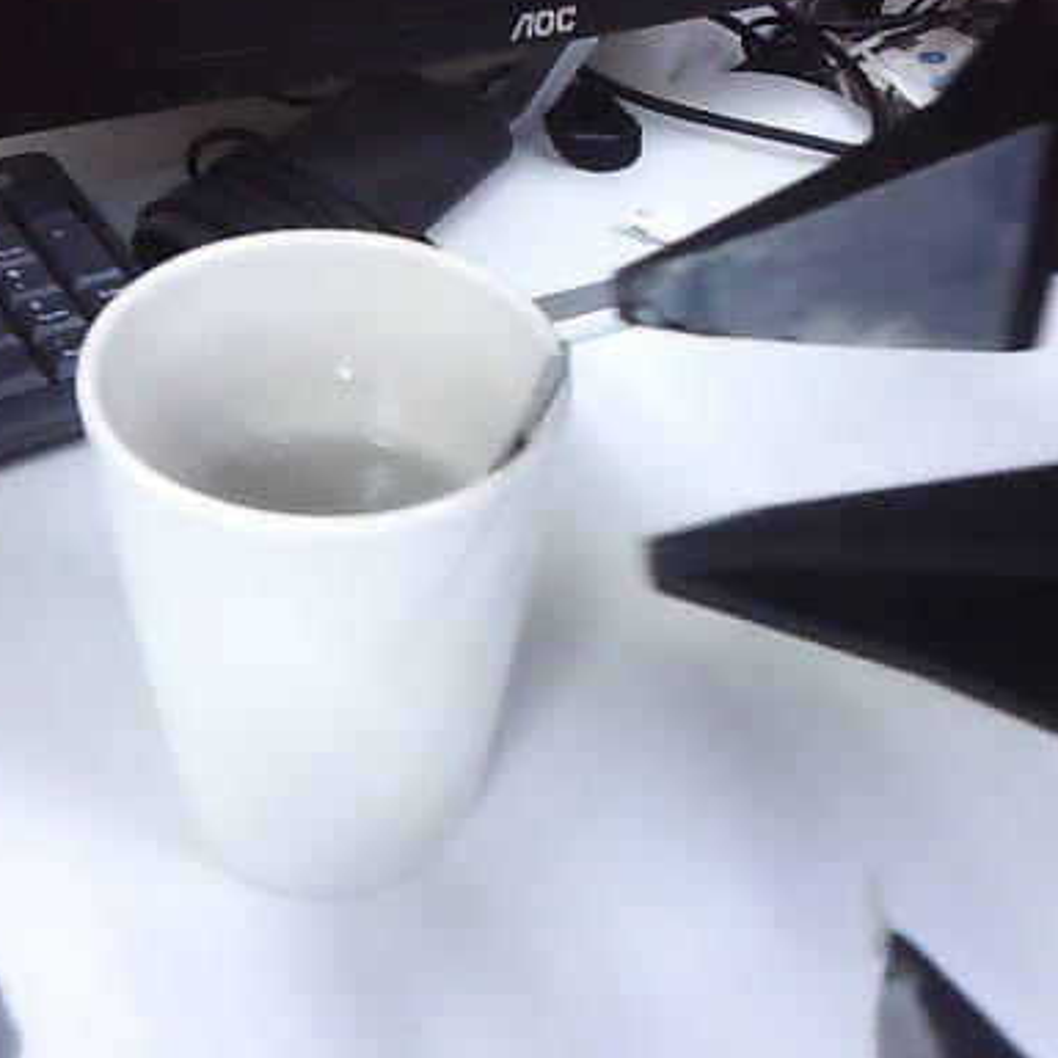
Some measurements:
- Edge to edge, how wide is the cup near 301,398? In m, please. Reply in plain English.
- About 0.073 metres.
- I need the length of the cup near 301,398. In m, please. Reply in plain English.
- It's about 0.133 metres long.
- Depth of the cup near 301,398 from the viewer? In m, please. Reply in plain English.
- I'd say 0.257 metres.
